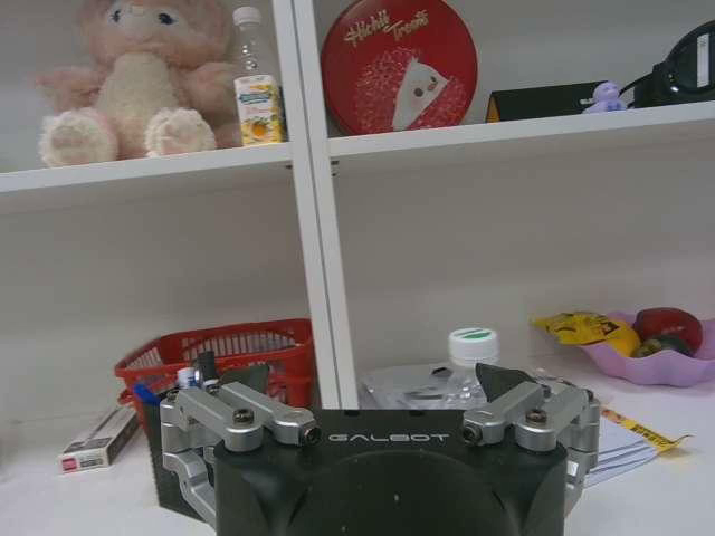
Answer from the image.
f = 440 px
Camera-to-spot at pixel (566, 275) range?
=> ~71.4 cm
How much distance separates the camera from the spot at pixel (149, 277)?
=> ~67.6 cm
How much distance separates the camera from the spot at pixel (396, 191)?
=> ~68.2 cm
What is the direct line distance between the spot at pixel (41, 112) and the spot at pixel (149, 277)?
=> ~28.5 cm
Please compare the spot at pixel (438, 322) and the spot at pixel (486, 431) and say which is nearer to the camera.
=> the spot at pixel (486, 431)
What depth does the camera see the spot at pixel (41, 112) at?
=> ~63.8 cm
